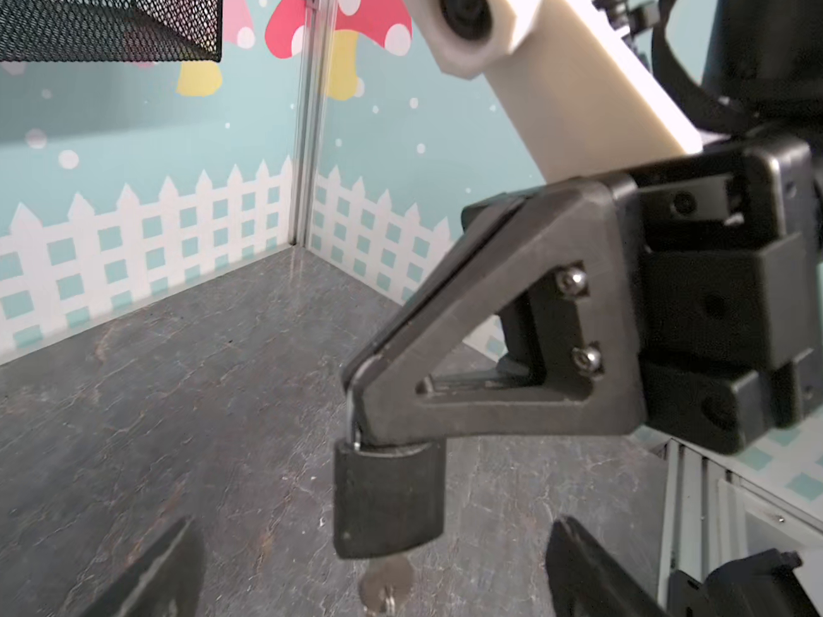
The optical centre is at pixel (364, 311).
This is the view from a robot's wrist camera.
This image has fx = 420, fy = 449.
Prompt: hey, could you tell me where the key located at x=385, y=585 is compared to the gripper's fingertips? i'd like x, y, z in cm, with the camera's axes being x right, y up, z backward.
Response: [0.4, -2.0, -2.0]

Prompt: Relative to the point where the closed fingertips meet, find the position of the dark padlock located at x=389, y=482 along the camera axes x right, y up, z backward. Give the answer in cm.
Response: [0.5, 0.8, -1.5]

